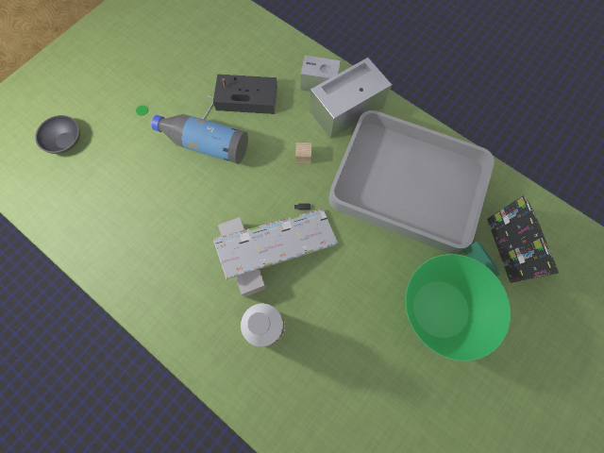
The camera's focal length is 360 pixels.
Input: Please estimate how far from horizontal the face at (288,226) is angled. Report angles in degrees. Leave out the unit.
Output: 15
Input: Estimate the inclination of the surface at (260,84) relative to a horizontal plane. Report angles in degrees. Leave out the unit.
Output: 0
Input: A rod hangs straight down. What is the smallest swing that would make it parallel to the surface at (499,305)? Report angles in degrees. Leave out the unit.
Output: 22
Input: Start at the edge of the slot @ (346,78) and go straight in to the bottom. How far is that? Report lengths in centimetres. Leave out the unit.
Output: 1.3
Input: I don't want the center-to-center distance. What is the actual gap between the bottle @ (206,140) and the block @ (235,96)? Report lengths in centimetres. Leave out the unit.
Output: 4.9
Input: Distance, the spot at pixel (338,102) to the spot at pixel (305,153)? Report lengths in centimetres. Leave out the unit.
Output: 11.2
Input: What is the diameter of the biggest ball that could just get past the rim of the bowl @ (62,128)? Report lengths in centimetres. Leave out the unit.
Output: 7.7
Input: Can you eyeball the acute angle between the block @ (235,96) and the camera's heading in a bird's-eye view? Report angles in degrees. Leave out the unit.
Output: 88
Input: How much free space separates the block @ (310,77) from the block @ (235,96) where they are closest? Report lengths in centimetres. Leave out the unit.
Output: 5.0
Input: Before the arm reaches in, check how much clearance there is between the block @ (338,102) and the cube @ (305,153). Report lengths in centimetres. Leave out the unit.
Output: 4.8
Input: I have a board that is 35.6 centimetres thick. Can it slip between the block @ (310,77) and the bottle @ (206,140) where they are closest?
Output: no
